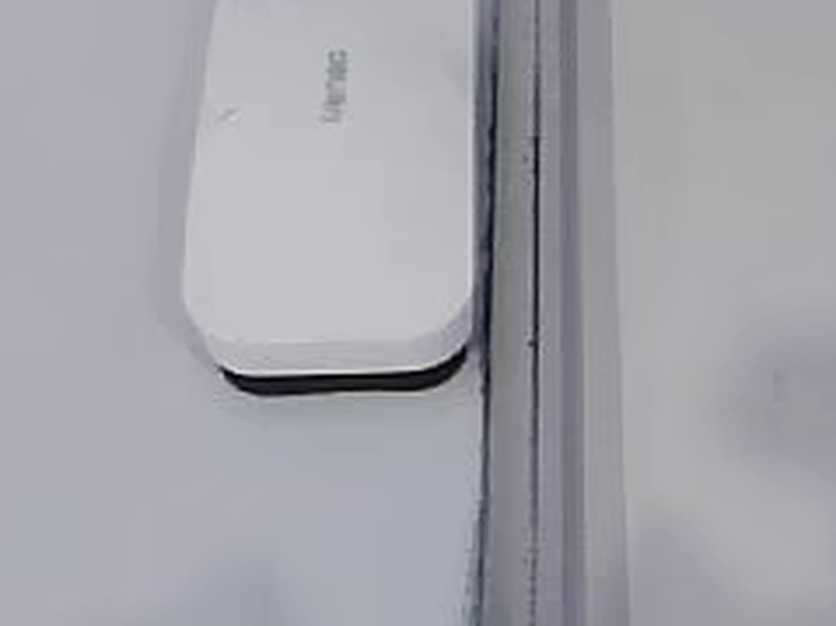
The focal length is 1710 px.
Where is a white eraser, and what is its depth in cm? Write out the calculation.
Position in the image: (337, 152)
Endpoints: (195, 163), (478, 168)
Size in pixels = √((478 - 195)² + (168 - 163)²) = 283 px
Actual size ≈ 6.3 cm
Distance = focal length · actual size / size in pixels = 1710 · 6.3 / 283 = 38.1 cm
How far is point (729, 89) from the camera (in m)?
0.442
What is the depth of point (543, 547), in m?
0.357
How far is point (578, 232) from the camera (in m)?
0.412
